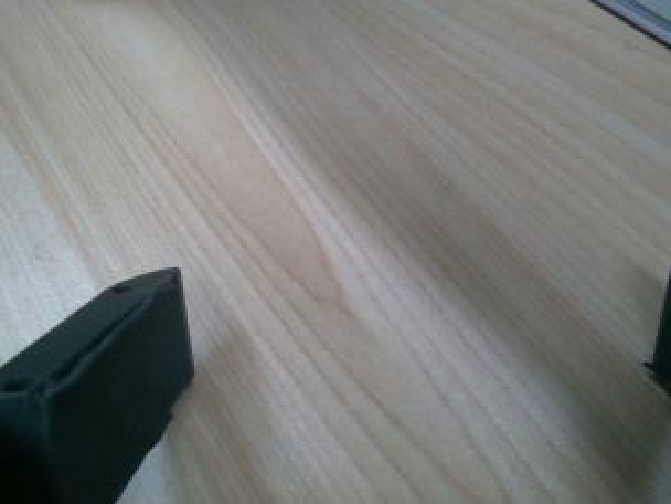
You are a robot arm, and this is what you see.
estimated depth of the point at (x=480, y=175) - 11.3 centimeters
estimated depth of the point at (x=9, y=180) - 12.2 centimeters
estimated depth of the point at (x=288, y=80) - 13.2 centimeters
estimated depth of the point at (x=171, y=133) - 12.5 centimeters
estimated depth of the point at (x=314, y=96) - 12.8 centimeters
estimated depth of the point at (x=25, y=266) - 11.1 centimeters
